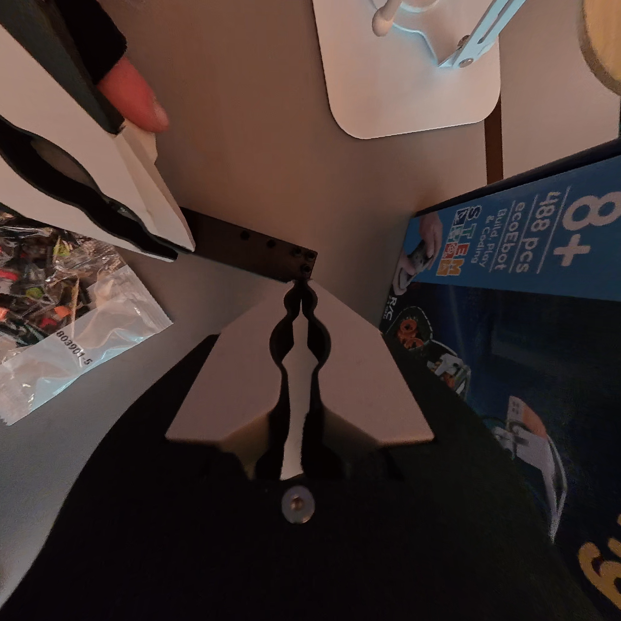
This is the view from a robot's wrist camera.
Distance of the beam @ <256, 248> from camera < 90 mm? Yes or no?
no

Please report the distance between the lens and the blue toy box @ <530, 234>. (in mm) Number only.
145

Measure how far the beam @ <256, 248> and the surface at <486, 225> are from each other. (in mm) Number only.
140

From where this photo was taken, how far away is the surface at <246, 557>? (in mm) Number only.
43

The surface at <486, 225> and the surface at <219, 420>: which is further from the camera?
surface at <486, 225>

